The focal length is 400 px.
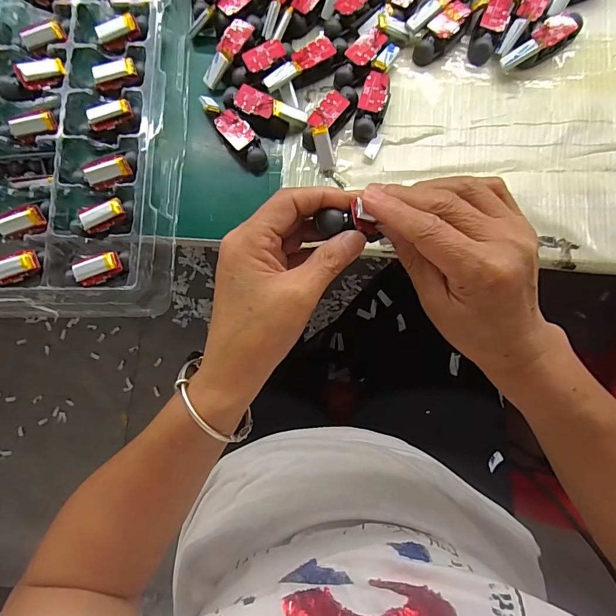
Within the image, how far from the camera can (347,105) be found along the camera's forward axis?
33.9 centimetres

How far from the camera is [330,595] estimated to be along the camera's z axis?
228mm

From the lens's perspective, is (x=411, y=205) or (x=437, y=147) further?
(x=437, y=147)

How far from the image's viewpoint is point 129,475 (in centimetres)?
25.5

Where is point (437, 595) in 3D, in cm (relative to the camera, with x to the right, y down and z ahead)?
(7.8, 17.3, 24.0)

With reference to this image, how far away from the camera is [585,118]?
1.122ft

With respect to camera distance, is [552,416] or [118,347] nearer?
[552,416]

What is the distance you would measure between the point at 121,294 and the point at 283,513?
0.23 meters

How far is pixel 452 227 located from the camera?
0.22m

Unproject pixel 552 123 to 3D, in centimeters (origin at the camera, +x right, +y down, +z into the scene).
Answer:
(21.1, -15.9, 34.4)

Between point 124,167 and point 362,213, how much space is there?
8.44 inches

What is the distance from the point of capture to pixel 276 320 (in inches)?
8.80

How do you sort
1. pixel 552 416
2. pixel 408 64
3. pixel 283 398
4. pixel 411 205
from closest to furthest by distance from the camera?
pixel 411 205, pixel 552 416, pixel 408 64, pixel 283 398

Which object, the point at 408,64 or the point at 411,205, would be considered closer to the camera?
the point at 411,205

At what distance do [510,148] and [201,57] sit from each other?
298mm

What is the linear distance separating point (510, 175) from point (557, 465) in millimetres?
232

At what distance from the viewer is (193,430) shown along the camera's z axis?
242mm

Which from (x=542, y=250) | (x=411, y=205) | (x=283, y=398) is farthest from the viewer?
(x=283, y=398)

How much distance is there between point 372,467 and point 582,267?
0.25 metres

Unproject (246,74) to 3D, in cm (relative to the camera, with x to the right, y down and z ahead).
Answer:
(-5.5, -20.7, 35.2)

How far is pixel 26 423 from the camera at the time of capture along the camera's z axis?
1042 millimetres

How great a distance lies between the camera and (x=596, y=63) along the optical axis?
350 mm

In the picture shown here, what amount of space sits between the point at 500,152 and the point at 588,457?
245 millimetres
